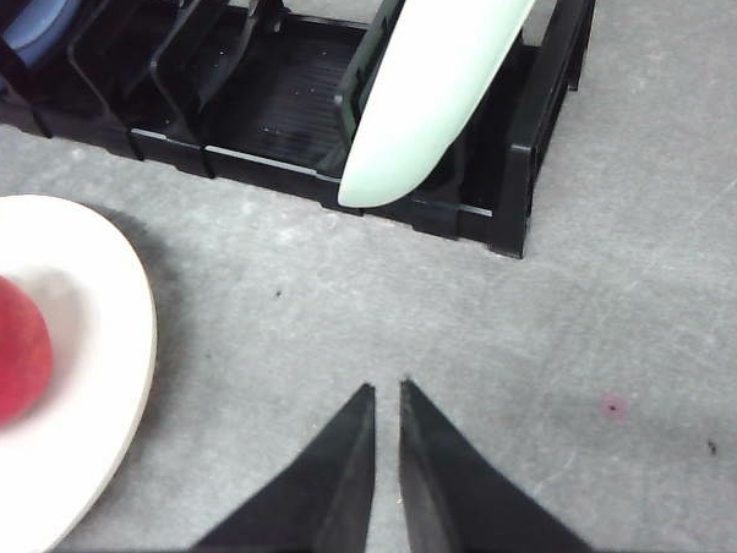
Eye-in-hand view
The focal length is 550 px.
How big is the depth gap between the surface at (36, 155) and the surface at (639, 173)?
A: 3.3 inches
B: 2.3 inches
A
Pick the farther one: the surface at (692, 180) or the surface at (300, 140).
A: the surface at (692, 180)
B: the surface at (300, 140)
B
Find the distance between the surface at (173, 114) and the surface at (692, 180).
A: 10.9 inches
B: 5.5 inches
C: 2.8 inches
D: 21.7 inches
A
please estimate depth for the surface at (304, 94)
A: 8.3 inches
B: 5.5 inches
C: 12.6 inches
C
